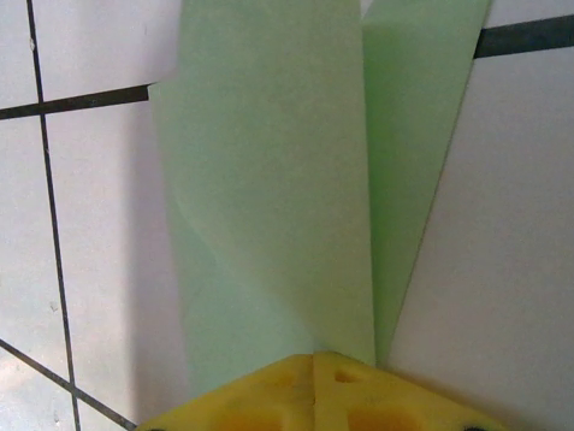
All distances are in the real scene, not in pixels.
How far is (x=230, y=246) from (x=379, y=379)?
4.7 centimetres

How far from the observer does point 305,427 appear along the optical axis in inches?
2.56

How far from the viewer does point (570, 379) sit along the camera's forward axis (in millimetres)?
65

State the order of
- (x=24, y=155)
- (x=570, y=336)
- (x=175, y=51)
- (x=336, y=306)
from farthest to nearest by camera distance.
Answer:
(x=24, y=155)
(x=175, y=51)
(x=336, y=306)
(x=570, y=336)

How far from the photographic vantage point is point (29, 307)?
19.1 centimetres

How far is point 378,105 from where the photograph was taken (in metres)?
0.078

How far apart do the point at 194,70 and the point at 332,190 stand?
0.148 feet

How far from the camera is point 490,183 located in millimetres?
68

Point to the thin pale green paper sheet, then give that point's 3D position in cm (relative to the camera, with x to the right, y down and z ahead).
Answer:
[267,152], at (-0.4, -1.3, 9.5)

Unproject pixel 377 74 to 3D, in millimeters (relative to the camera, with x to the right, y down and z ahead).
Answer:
(15, -23, 77)

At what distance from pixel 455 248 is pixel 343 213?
0.020 m

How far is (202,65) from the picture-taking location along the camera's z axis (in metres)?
0.104

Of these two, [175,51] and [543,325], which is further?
[175,51]

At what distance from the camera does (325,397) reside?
0.072 m

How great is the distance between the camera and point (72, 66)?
0.462 feet

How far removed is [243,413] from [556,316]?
47 mm

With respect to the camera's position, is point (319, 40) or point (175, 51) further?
point (175, 51)

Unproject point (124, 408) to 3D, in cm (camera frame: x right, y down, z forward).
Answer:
(-5.1, 6.1, 15.2)
